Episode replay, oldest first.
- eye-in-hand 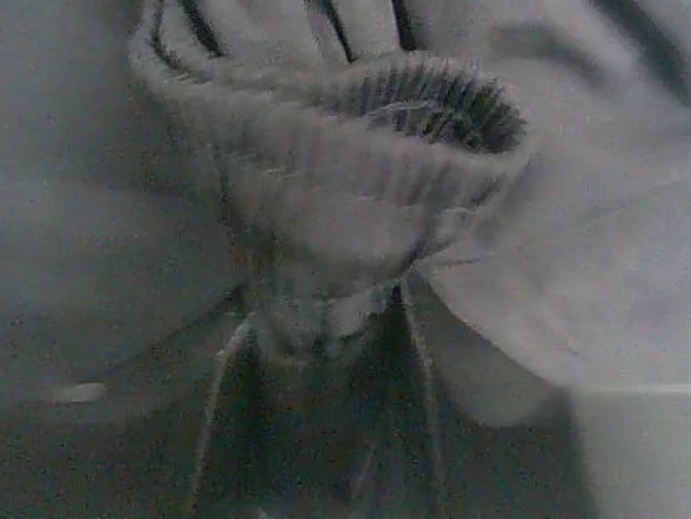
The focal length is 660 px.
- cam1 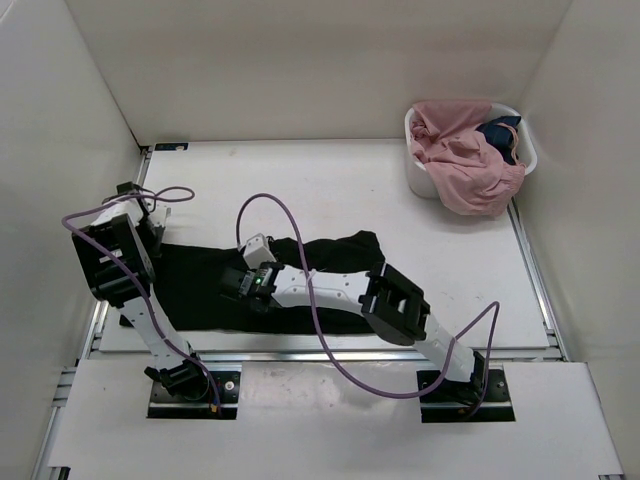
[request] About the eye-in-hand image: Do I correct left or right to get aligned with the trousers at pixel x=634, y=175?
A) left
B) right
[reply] B
